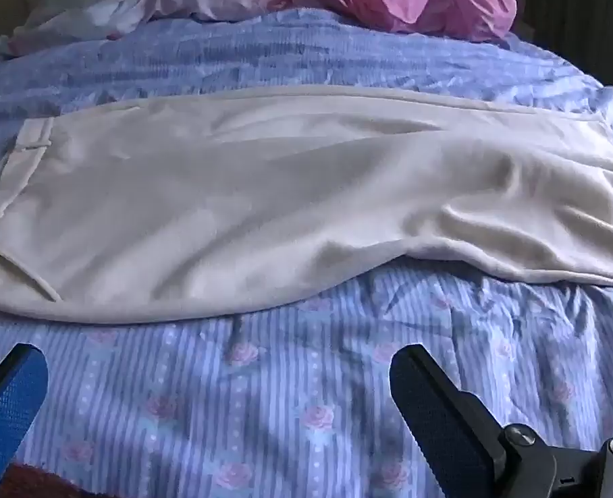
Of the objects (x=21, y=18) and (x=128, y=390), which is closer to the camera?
(x=128, y=390)

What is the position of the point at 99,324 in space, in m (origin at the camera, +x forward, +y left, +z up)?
(0.269, 0.147, -0.057)

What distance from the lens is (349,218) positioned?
0.355m

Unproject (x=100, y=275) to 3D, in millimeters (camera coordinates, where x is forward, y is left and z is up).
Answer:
(290, 157, -22)

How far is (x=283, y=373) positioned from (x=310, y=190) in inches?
6.40

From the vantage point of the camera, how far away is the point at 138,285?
0.292m

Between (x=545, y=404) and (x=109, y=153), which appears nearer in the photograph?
(x=545, y=404)

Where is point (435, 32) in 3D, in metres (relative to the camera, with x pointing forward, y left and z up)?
(0.966, -0.372, 0.564)

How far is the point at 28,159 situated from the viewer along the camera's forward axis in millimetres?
397

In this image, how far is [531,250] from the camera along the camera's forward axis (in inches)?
13.93

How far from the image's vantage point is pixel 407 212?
0.375m

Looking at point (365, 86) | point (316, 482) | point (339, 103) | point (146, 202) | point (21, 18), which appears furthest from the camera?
point (21, 18)

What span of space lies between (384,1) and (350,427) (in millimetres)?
831

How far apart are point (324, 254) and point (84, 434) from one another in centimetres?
22.2

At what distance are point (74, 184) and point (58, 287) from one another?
0.450 ft

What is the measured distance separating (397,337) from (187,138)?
311 millimetres

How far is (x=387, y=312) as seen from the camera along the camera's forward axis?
30.4 cm

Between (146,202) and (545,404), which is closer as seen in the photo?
(545,404)

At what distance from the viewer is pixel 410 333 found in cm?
29.3

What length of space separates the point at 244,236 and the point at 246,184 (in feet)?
0.178

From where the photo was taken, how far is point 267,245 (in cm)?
32.9

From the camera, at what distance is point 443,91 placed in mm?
609

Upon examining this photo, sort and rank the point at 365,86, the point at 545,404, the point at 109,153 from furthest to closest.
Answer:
the point at 365,86, the point at 109,153, the point at 545,404
